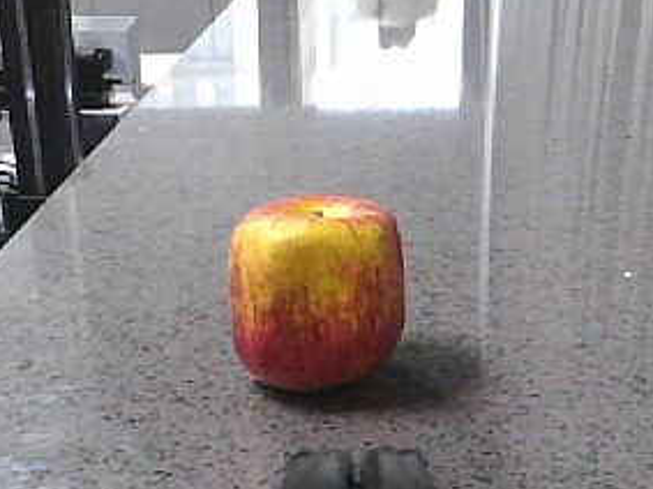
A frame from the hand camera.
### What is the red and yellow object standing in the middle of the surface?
An apple

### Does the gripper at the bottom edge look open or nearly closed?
Nearly closed

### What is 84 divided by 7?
84 divided by 7 is 12.

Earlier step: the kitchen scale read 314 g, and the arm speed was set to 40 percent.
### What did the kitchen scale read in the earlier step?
The kitchen scale read 314 g.

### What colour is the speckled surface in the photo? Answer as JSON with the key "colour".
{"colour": "grey"}

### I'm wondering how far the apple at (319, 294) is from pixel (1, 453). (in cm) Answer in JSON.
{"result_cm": 12}

